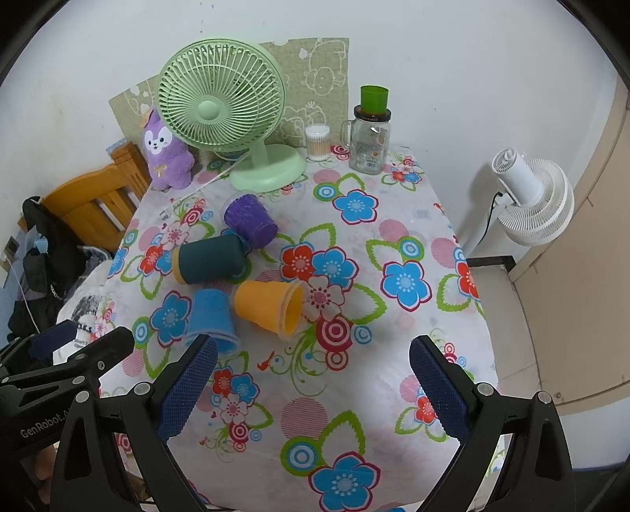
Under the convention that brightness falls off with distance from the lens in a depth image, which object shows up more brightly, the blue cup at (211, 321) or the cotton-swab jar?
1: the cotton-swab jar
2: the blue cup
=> 2
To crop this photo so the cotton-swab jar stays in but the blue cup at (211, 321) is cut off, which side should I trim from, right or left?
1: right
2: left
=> 2
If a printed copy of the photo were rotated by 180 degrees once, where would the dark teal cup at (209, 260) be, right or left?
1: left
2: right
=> 2
